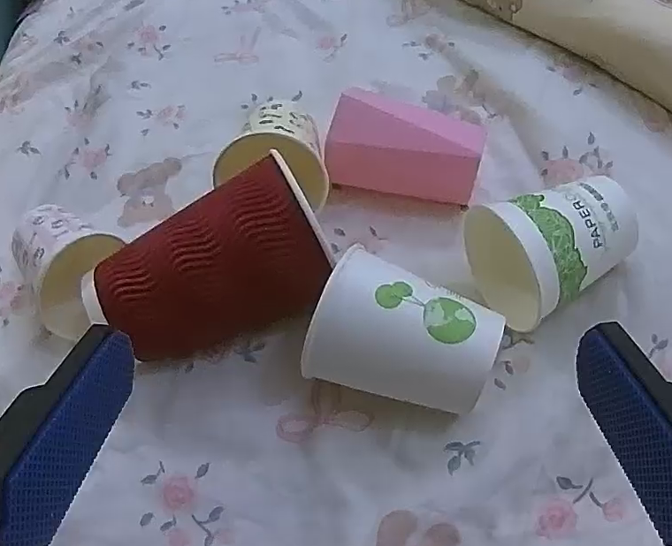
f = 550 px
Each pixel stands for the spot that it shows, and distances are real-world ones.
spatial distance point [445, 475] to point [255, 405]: 10.5 centimetres.
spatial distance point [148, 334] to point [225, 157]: 11.4 centimetres.
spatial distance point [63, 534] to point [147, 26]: 48.4 centimetres.
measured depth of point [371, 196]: 36.0 centimetres.
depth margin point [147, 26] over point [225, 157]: 19.6 centimetres.
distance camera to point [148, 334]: 26.8 centimetres.
